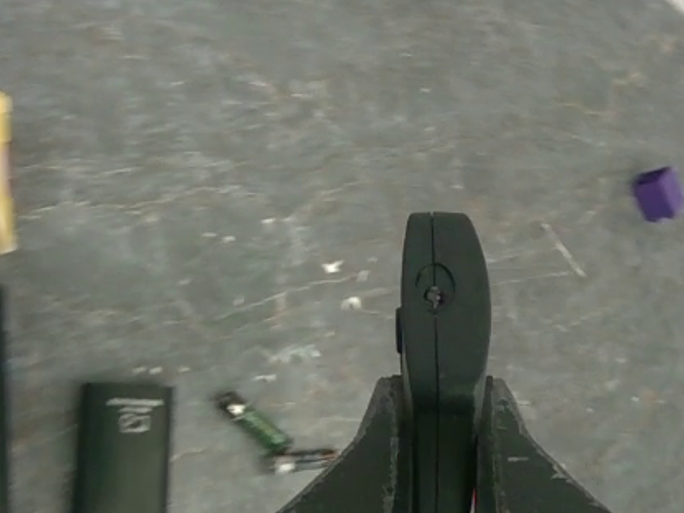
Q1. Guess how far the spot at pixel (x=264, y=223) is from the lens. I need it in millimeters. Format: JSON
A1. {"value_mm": 397}

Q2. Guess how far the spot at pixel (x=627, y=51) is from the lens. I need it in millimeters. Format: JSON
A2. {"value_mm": 686}

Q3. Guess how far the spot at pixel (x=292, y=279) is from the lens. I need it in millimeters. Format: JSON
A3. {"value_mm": 401}

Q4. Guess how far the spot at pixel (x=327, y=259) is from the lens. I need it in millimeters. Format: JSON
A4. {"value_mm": 417}

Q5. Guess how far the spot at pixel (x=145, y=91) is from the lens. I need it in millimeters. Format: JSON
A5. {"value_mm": 372}

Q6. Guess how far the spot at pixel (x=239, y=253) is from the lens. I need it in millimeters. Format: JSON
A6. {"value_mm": 385}

